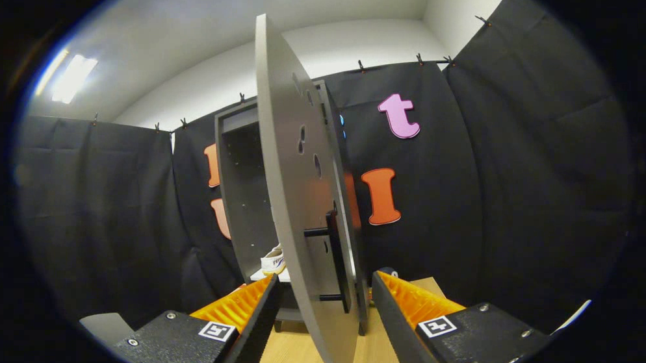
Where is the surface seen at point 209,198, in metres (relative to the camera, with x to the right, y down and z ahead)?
(-0.648, 0.106, 1.093)

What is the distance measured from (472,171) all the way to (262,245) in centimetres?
94.2

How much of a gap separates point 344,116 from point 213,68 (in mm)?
1259

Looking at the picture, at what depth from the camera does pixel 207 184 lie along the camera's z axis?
3.619ft

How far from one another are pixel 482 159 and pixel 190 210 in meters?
1.608

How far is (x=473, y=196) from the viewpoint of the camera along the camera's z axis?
776 mm

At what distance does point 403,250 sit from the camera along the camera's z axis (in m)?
0.853

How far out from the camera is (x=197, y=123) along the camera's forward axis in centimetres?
118.6

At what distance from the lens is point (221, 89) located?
49.37 inches

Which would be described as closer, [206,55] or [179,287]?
[179,287]

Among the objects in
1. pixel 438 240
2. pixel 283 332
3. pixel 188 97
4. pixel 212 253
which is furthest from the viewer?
pixel 188 97

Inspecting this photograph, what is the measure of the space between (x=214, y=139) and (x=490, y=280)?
5.736 feet

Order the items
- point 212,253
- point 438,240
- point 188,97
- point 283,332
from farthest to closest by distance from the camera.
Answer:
point 188,97
point 212,253
point 438,240
point 283,332

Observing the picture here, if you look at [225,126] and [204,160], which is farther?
[204,160]

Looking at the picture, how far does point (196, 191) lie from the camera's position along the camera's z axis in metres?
1.124

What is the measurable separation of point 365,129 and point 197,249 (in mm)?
1219

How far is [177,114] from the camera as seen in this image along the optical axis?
1.341 m

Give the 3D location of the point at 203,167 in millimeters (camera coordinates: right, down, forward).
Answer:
(-712, -98, 1124)

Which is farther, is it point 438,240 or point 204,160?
point 204,160

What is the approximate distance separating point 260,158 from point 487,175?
99.4 cm

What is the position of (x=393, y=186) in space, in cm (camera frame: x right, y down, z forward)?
(30.2, 2.4, 87.9)

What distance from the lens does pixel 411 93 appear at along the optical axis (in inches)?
34.60

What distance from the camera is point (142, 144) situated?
0.974 metres
